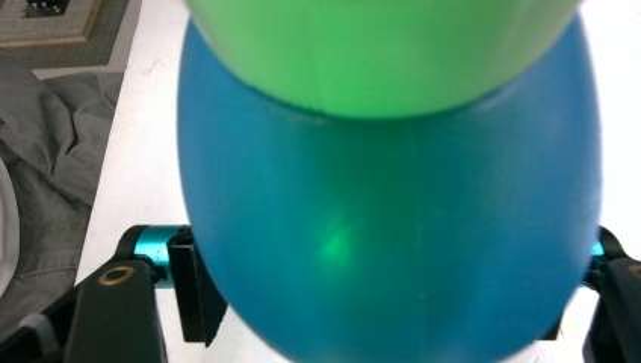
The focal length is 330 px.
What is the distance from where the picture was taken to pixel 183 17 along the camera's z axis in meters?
0.29

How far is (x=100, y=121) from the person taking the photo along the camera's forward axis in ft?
0.95

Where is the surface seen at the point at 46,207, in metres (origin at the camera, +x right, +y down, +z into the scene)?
(-0.241, 0.024, 0.287)

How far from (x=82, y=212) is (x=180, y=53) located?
168mm

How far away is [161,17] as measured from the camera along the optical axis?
293 millimetres

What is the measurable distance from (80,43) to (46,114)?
4.385ft

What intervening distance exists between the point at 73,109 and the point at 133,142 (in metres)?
0.14

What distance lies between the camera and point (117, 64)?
1.24 m

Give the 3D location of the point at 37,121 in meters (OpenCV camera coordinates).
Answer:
(-0.238, -0.050, 0.274)

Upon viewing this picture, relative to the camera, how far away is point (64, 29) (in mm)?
1305

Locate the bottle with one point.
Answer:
[393, 250]

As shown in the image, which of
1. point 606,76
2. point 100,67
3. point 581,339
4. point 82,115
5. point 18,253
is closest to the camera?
point 581,339

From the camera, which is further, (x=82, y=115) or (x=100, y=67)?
(x=100, y=67)

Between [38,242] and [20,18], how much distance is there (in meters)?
1.64

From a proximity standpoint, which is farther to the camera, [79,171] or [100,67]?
[100,67]

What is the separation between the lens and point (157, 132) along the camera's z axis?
24.2 cm

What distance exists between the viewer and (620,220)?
0.612 ft

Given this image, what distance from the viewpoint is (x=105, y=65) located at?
1.25 meters
